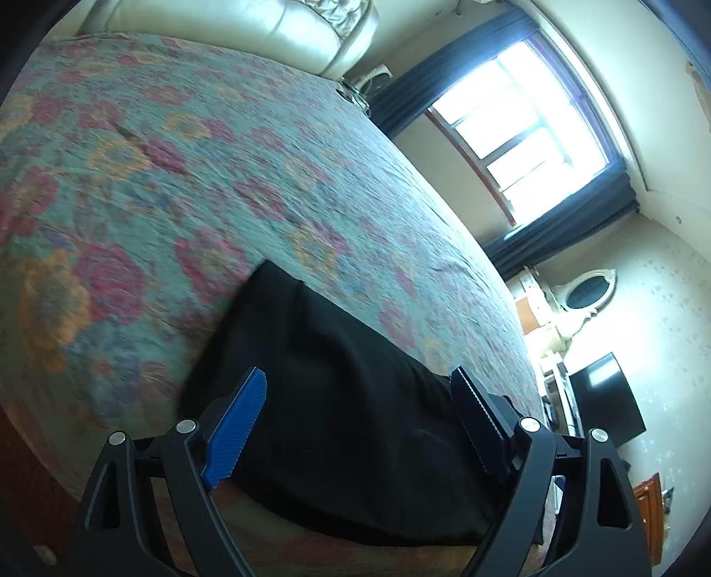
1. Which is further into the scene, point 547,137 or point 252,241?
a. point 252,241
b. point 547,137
b.
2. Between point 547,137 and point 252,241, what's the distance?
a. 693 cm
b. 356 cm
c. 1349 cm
b.
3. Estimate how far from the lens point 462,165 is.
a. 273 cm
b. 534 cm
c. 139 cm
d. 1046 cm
a.
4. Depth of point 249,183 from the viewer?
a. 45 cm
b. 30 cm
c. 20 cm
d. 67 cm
b.
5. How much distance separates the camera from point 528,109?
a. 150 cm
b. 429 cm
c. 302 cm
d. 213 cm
d.
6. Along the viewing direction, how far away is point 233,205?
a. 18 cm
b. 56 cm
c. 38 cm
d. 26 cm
d.
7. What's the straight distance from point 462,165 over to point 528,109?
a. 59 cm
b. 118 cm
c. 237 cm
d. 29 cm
b.
